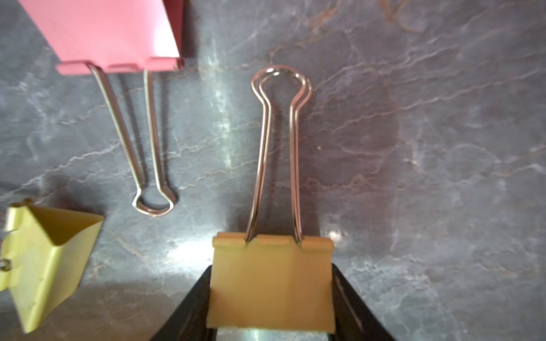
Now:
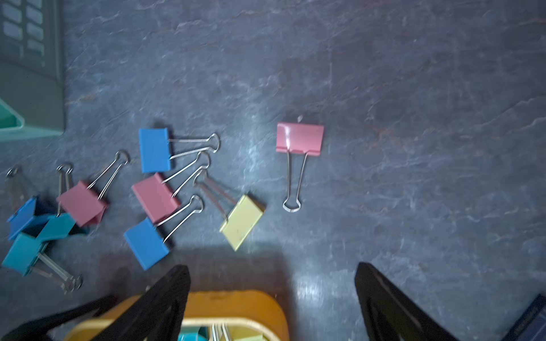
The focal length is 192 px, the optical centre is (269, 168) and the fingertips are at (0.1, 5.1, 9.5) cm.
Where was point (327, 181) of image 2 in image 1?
[224, 136]
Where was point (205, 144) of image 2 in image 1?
out of view
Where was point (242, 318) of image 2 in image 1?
out of view
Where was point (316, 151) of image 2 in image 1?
[166, 59]
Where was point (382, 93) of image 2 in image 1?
out of view
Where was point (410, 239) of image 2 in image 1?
[411, 229]
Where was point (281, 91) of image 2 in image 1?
out of view
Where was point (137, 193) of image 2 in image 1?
out of view
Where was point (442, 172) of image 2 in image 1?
[490, 68]
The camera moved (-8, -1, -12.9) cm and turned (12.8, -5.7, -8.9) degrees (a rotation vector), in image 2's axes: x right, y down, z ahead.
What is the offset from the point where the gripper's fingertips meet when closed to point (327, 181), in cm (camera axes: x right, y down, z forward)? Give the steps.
In image 1: (224, 136)
Lens distortion: small
Corrected for the turn = (224, 136) rotated by (-12.8, 5.7, 8.9) degrees = (246, 174)
Disparity in x = 246 - 327 = -81 px
Pixels from centre = 246 - 269 = -23 px
Depth = (focal length · move right - pixels from centre · move ahead) / disparity = (192 · (-8) - (-23) · (-12.9)) / (-81) = (-1536 - 296.7) / (-81) = -1832.7 / (-81) = 22.6 cm
Right of the camera = (x - centre x) · depth / focal length = (327 - 269) · 22.6 / 192 = 6.8 cm
Down from the camera = (y - centre y) · depth / focal length = (181 - 168) · 22.6 / 192 = 1.5 cm
Offset = (right, down, depth) - fingertips = (6.8, 1.5, 22.6) - (0.1, 5.1, 9.5) = (6.7, -3.6, 13.1) cm
Is that point where the fingertips would close? no
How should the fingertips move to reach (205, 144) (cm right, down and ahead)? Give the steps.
In image 1: out of view, so can't triangulate
Depth by eye ≈ 24.8 cm
Right of the camera ≈ -8.3 cm
Down from the camera ≈ -2.9 cm
Offset = (right, down, depth) - fingertips = (-8.3, -2.9, 24.8) - (0.1, 5.1, 9.5) = (-8.4, -8.0, 15.3) cm
Is that point where the fingertips would close? no
